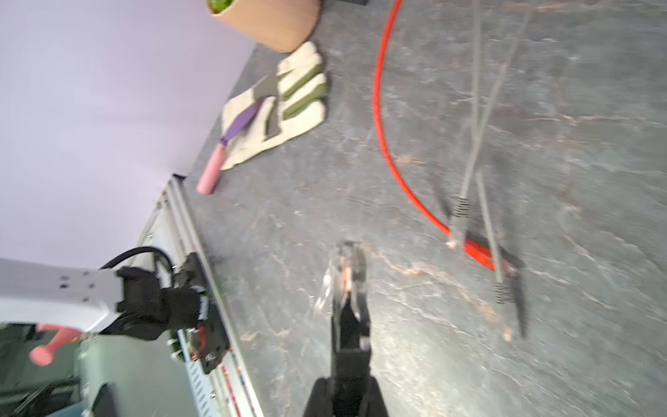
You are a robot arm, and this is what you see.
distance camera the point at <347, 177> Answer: 41 centimetres.
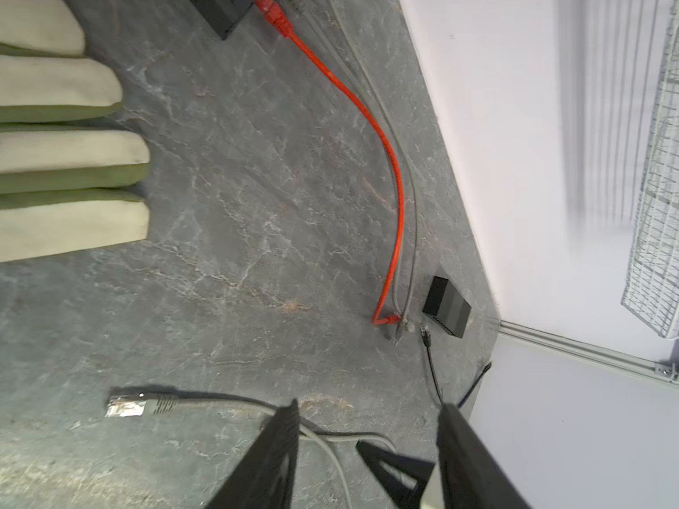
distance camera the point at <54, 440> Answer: 21 centimetres.
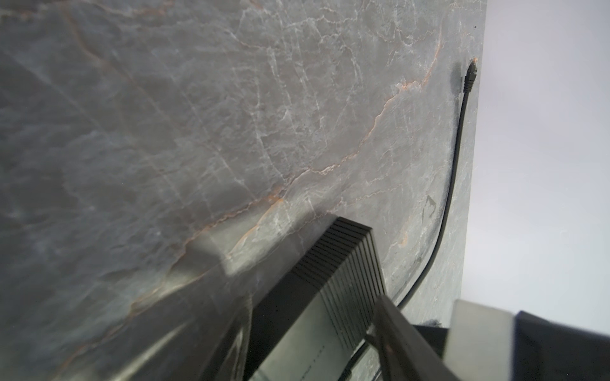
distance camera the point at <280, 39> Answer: 11 centimetres.
